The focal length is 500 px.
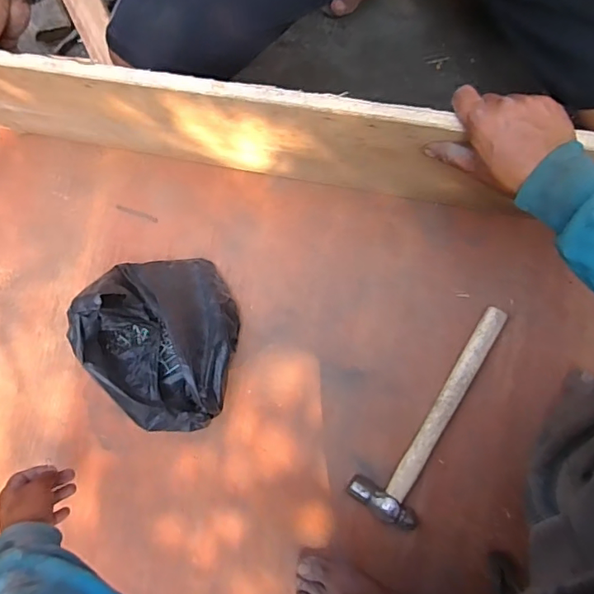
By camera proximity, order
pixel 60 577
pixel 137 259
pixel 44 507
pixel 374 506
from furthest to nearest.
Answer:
1. pixel 137 259
2. pixel 374 506
3. pixel 44 507
4. pixel 60 577

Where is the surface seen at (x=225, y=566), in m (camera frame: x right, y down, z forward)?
(-0.098, 0.369, 0.686)

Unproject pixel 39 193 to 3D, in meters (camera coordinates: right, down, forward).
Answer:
(-0.414, -0.166, 0.804)

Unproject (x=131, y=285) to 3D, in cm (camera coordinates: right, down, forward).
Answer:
(-22.8, -1.5, 69.0)

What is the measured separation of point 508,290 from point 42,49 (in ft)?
2.906

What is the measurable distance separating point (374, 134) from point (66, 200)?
1.718ft

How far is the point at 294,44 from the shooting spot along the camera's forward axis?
845 millimetres

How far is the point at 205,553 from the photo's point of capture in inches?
27.13

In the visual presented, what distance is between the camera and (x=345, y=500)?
26.81 inches

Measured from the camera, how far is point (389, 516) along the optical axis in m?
0.657

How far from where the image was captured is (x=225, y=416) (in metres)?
0.714

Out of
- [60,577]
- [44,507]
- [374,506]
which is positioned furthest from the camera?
[374,506]

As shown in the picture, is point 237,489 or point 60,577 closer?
point 60,577

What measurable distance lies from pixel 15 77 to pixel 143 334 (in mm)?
362

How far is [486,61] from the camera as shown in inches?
30.96

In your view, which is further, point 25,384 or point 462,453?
point 25,384

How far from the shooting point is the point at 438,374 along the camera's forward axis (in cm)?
68.2

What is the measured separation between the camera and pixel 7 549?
50.7 centimetres

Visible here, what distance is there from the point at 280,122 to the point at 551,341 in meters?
0.459

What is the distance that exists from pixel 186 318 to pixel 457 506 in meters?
0.428

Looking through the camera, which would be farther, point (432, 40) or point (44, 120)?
point (432, 40)

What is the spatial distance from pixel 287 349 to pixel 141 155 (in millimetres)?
380

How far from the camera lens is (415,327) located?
695mm
